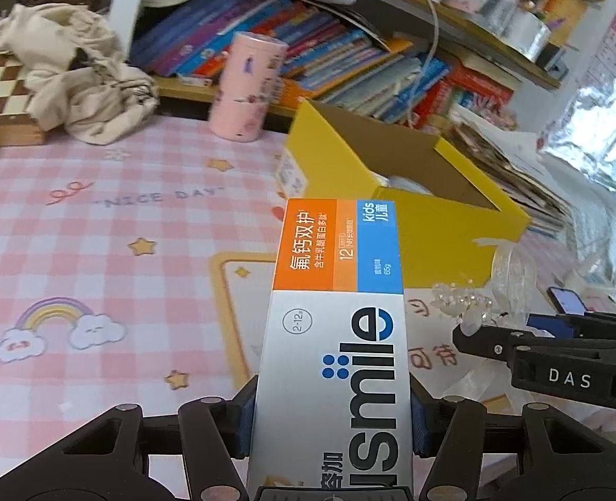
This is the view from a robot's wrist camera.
Question: How far away does the spot at pixel <40, 305> sit from the point where this was shot? In inches, please.
Answer: 10.0

Question: How far away does the spot at pixel <60, 222> sit from the point where this was shot? In inches, please.
Answer: 13.1

Question: How far away does the spot at pixel <325, 371> sit from the point where this was shot? In inches, please.
Answer: 4.9

Question: How far away does the spot at pixel <394, 281> sit from the point where this was shot? In inches, please.
Answer: 5.8

Question: How far away does the spot at pixel <70, 294> sit from the point where this was shot? In inches, please.
Answer: 10.8

Question: How far away does the spot at pixel <263, 364> sit from the point where this was shot? In inches, please.
Answer: 5.0

Question: depth of the spot at pixel <182, 166>
In inches, please.
Answer: 18.9

Question: Between the spot at pixel <40, 305> and the spot at pixel <325, 371>, how far is it? In inches, please.
Answer: 10.1

